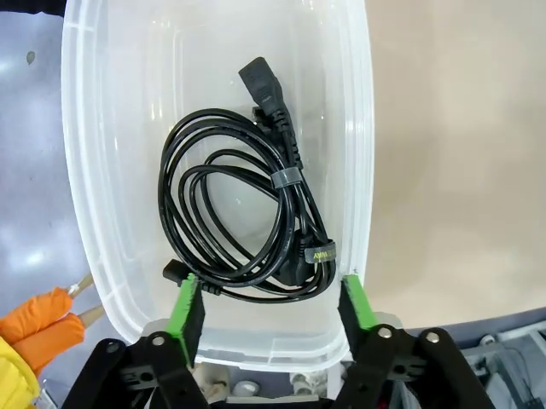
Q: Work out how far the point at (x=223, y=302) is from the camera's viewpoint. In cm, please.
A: 33.3 centimeters
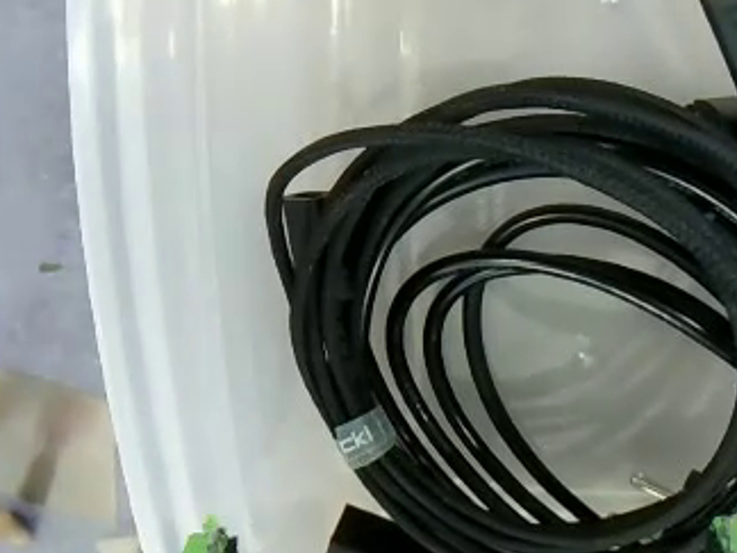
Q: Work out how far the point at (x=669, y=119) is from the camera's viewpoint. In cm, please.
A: 18.1 centimeters
